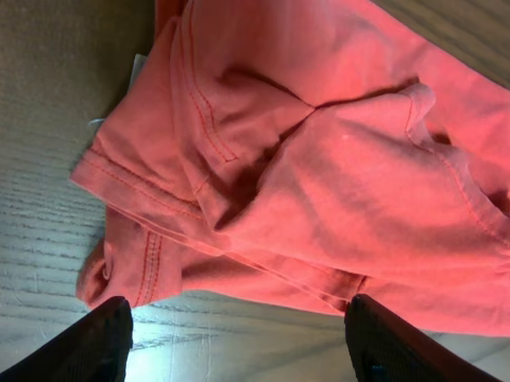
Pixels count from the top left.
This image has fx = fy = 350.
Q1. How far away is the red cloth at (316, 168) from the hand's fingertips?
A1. About 11.2 cm.

